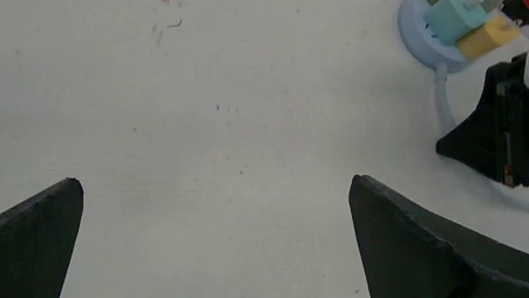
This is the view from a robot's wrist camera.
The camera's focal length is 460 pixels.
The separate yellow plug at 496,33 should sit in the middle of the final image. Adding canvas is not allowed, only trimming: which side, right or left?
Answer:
left
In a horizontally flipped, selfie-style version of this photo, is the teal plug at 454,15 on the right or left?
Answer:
left
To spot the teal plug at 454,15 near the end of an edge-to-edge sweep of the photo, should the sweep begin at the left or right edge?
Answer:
left
